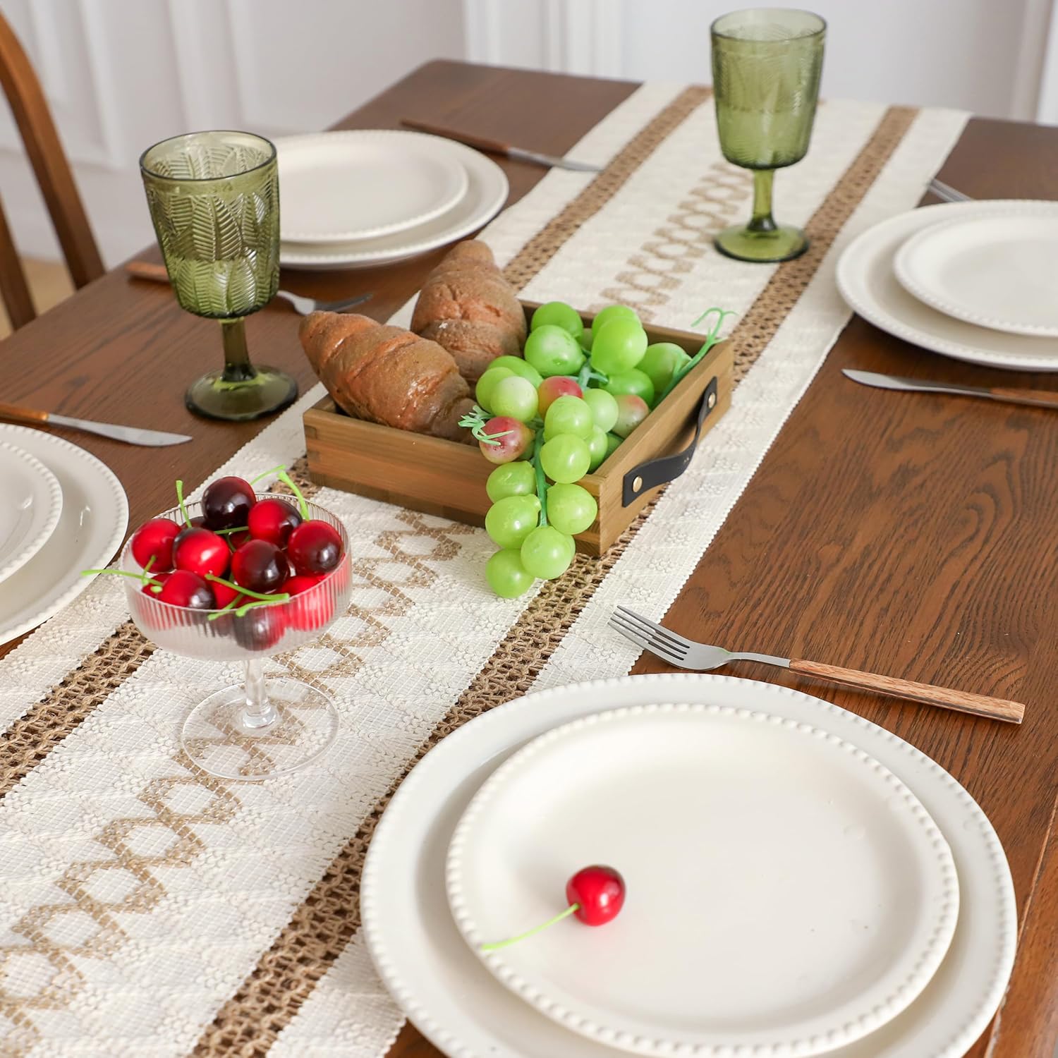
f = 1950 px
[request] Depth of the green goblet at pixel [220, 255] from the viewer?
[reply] About 113.3 centimeters.
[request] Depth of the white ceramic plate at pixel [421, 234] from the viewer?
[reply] About 141.5 centimeters.
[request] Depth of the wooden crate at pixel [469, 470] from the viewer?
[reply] About 107.5 centimeters.
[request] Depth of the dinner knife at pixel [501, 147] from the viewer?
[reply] About 155.0 centimeters.
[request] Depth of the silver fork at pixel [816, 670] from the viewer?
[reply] About 97.8 centimeters.
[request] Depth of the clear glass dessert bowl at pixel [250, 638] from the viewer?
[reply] About 89.9 centimeters.
